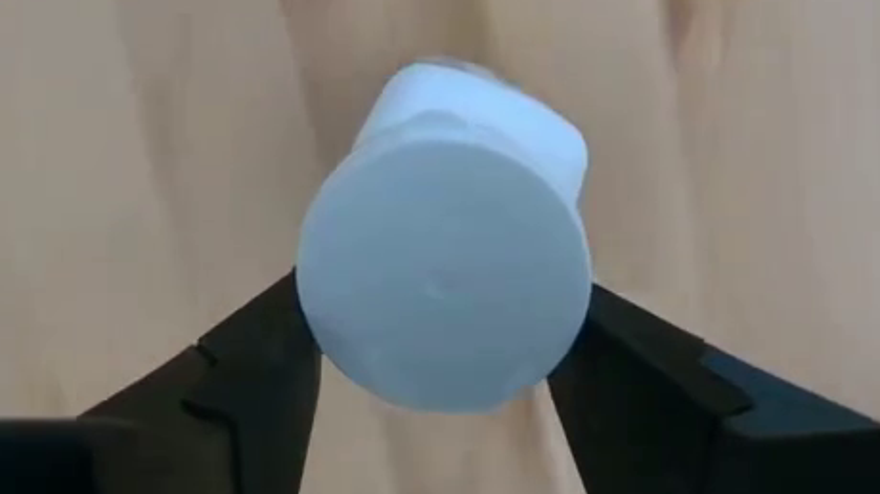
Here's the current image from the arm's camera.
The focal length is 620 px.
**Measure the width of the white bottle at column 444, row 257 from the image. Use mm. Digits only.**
37

